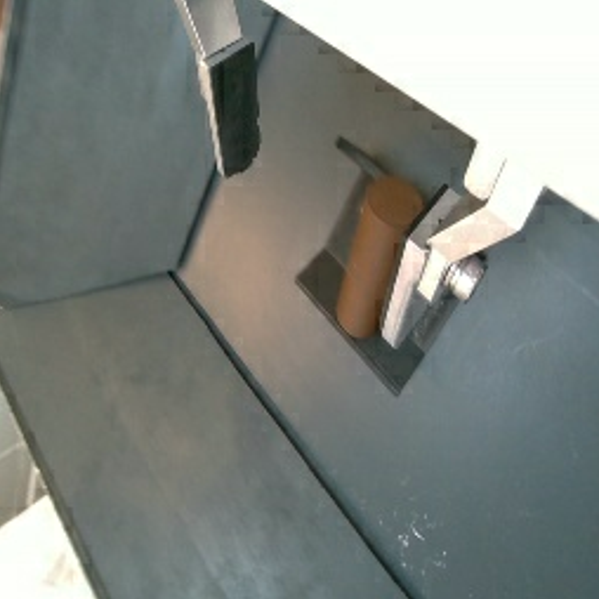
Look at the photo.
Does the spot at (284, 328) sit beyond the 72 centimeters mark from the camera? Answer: No.
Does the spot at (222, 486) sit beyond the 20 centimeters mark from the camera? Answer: Yes.
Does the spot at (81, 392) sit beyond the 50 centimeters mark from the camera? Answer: No.
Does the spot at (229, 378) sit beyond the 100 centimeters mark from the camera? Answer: No.
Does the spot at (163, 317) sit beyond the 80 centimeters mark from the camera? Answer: No.
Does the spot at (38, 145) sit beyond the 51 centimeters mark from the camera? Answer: No.
